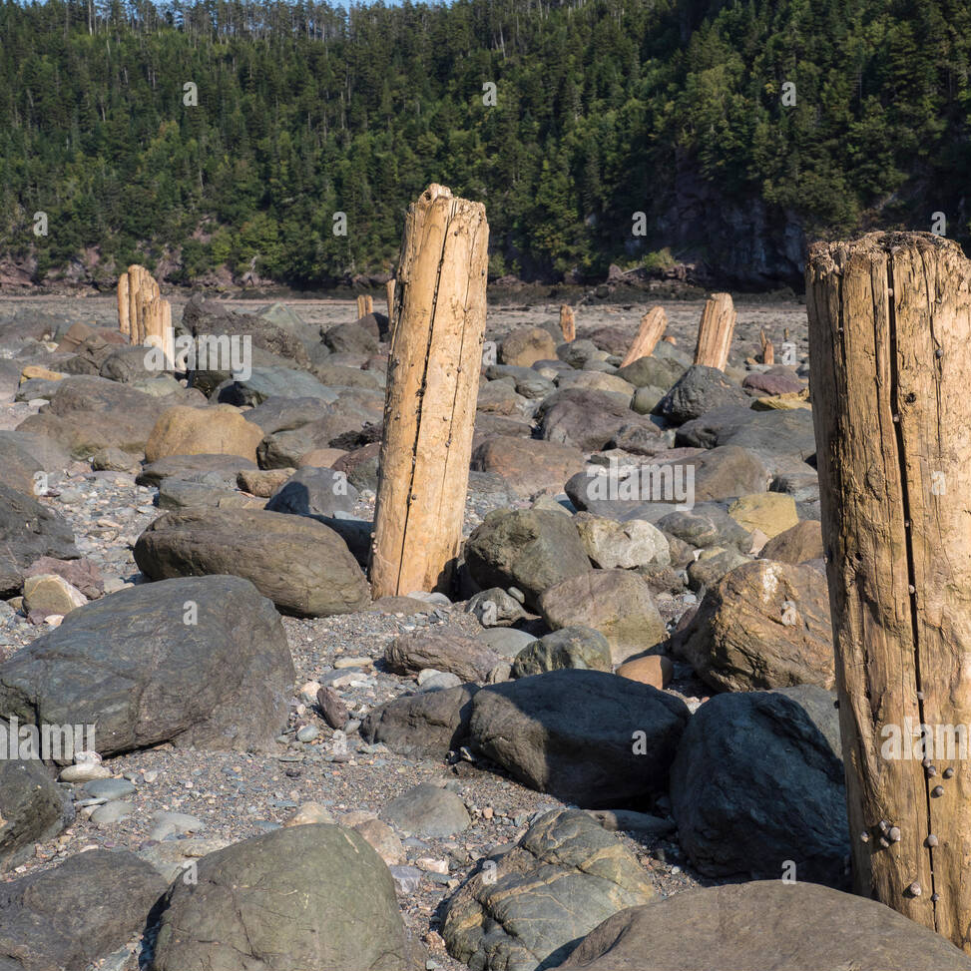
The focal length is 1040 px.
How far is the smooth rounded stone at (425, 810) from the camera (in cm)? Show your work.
Opposite edges: (380, 815), (470, 815)
Real span: about 37.6 cm
Span in pixels = 470 - 380 = 90 px
Distance = focal length * real span / span in pixels = 1040 * 37.6 / 90 = 434.5 cm
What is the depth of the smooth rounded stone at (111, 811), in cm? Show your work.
Opposite edges: (90, 815), (134, 809)
Real span: about 17.5 cm
Span in pixels = sqrt((134 - 90)^2 + (815 - 809)^2) = 44 px
Distance = focal length * real span / span in pixels = 1040 * 17.5 / 44 = 413.6 cm
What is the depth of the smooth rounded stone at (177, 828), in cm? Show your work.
Opposite edges: (152, 824), (203, 828)
Real span: about 20.0 cm
Span in pixels = sqrt((203 - 152)^2 + (828 - 824)^2) = 51 px
Distance = focal length * real span / span in pixels = 1040 * 20.0 / 51 = 407.8 cm
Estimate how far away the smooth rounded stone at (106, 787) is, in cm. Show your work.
Opposite edges: (83, 788), (136, 788)
Real span: about 21.6 cm
Span in pixels = 136 - 83 = 53 px
Distance = focal length * real span / span in pixels = 1040 * 21.6 / 53 = 423.8 cm
